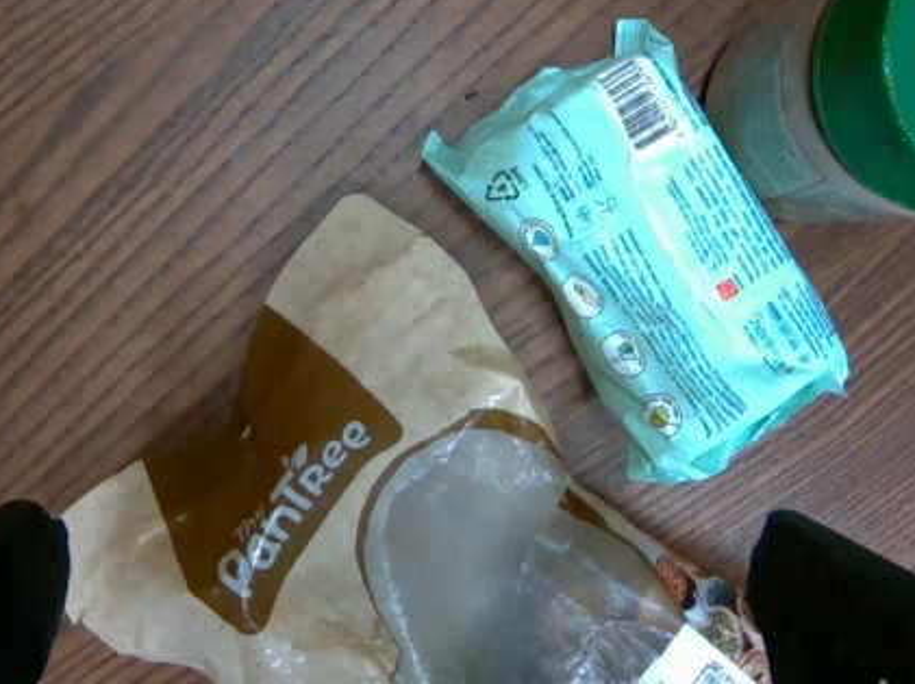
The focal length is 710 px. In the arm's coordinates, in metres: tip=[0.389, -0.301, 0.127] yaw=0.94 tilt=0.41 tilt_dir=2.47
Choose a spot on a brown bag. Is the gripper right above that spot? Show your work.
Brown bag: pixel (333, 470)
Where the gripper would land: (389, 401)
Offset right in the picture ≈ -0.014 m
Offset up in the picture ≈ -0.019 m
Picture right, in the arm's axes = (cos(yaw), sin(yaw)) = (cos(0.94), sin(0.94)) = (0.590, 0.808)
Picture up, in the arm's axes = (-sin(yaw), cos(yaw)) = (-0.808, 0.590)
Move = offset right × picture right + offset up × picture up = -0.014 × (0.590, 0.808) + (-0.019) × (-0.808, 0.590) = (0.007, -0.023) m
New position = tip + move = (0.389, -0.301) + (0.007, -0.023) = (0.396, -0.324) m
Distance to move = √(0.007² + (-0.023)²) = 0.024 m
Lined up (within 0.02 m)? 0.024 ≥ 0.02, so no
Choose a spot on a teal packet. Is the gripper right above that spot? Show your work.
Teal packet: pixel (635, 261)
Where the gripper would land: (389, 401)
Offset right in the picture ≈ 0.068 m
Offset up in the picture ≈ 0.039 m
Picture right, in the arm's axes = (cos(yaw), sin(yaw)) = (cos(0.94), sin(0.94)) = (0.590, 0.808)
Picture up, in the arm's axes = (-sin(yaw), cos(yaw)) = (-0.808, 0.590)
Move = offset right × picture right + offset up × picture up = 0.068 × (0.590, 0.808) + 0.039 × (-0.808, 0.590) = (0.009, 0.078) m
New position = tip + move = (0.389, -0.301) + (0.009, 0.078) = (0.398, -0.223) m
Distance to move = √(0.009² + 0.078²) = 0.079 m
Lined up (within 0.02 m)? 0.079 ≥ 0.02, so no
